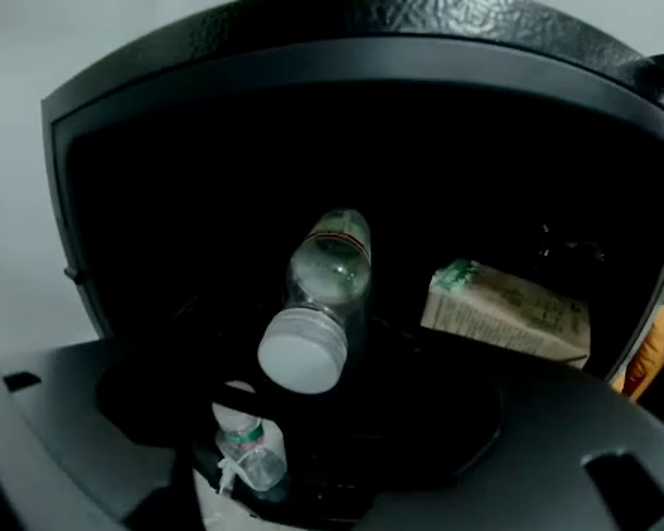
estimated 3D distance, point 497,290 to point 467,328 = 3.0 centimetres
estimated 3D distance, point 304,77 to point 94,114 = 9.3 centimetres
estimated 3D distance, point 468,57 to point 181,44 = 8.6 centimetres
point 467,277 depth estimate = 15.2 centimetres
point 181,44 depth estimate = 3.9 centimetres
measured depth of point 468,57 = 4.0 centimetres
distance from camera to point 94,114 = 4.8 centimetres
